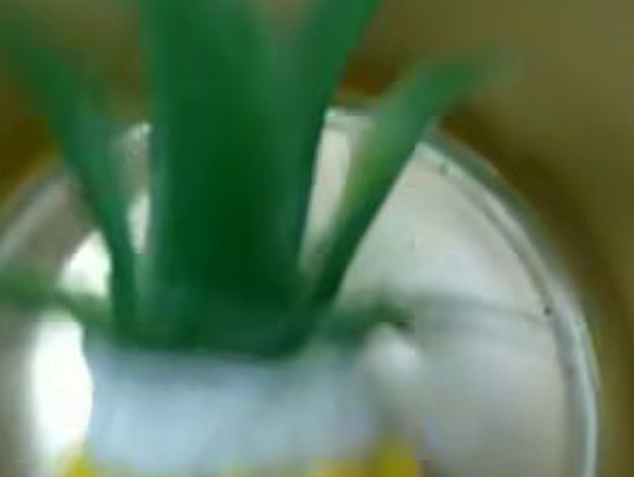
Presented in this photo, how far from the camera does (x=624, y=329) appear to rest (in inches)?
5.39

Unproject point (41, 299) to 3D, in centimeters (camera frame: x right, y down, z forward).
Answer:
(-4.9, 1.1, 15.1)

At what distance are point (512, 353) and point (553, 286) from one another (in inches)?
0.55

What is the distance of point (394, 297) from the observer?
150 mm

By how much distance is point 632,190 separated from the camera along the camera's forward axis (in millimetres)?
123

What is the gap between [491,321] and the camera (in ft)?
0.493

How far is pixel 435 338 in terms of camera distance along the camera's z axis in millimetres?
151

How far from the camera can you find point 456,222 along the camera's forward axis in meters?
0.154

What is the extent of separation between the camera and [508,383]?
148 millimetres

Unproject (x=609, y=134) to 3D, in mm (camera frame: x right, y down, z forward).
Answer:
(42, -15, 120)

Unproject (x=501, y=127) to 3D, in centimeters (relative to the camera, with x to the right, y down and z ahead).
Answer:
(3.1, -1.8, 14.0)

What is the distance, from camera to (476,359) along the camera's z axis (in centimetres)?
14.9

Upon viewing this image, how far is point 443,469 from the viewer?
0.478 feet
